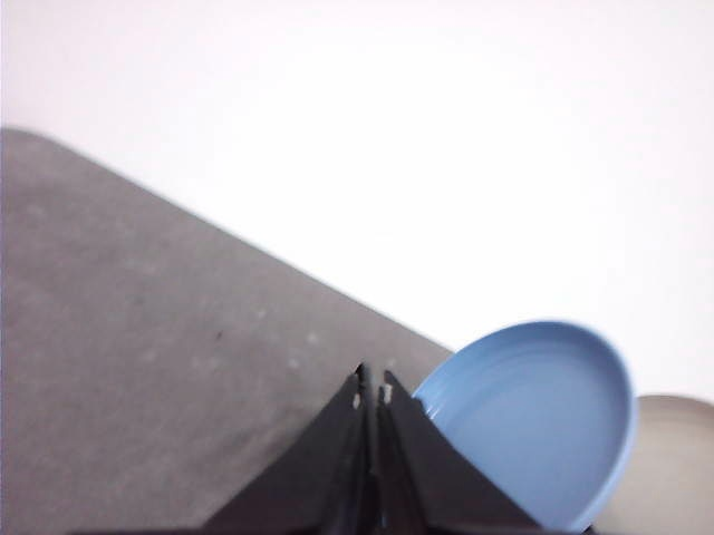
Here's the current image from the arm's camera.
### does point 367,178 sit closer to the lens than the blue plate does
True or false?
false

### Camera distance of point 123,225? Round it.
58 centimeters

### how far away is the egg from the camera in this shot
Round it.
not in frame

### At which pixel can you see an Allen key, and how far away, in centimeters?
no Allen key in view

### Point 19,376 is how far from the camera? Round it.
32 centimeters

